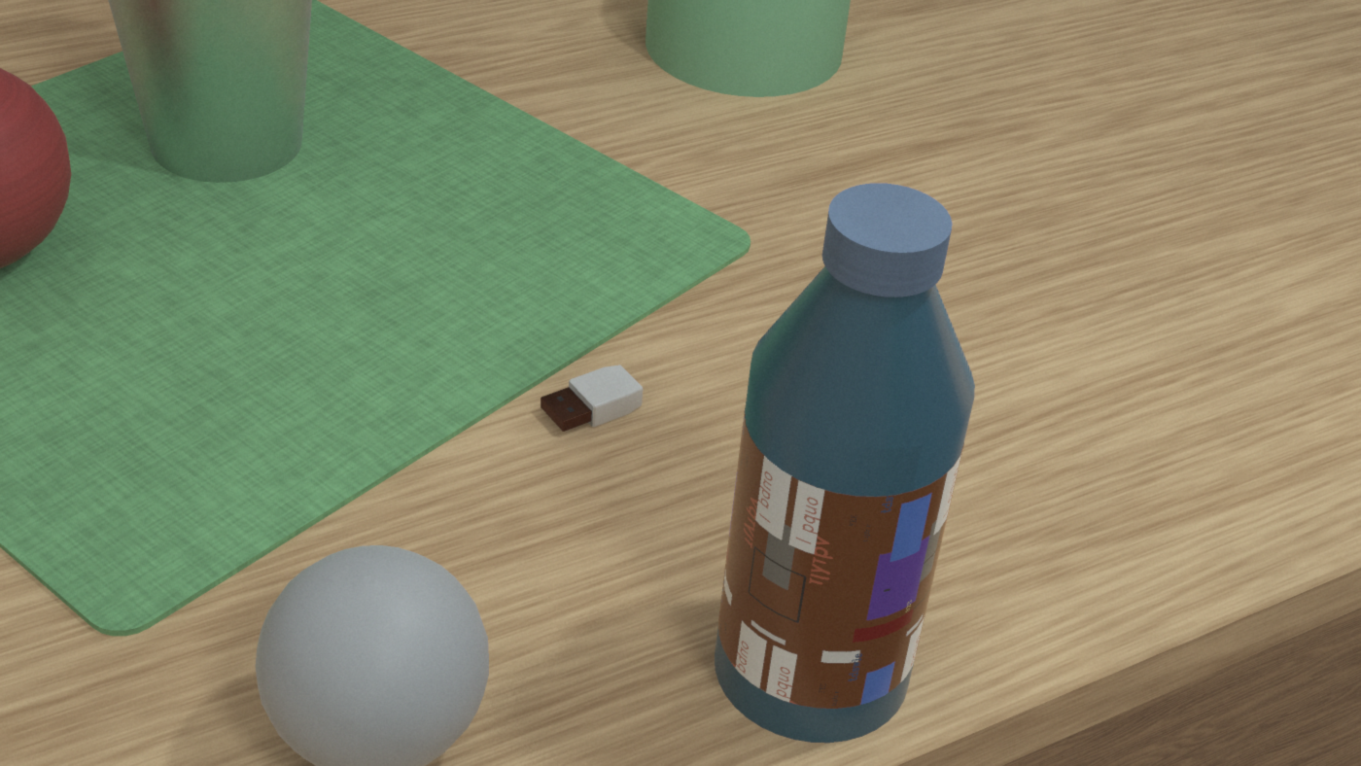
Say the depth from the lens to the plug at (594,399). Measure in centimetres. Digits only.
60.4
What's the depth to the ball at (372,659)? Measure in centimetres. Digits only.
44.9
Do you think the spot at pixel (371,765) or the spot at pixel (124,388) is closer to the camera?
spot at pixel (371,765)
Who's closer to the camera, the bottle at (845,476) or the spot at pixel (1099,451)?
bottle at (845,476)
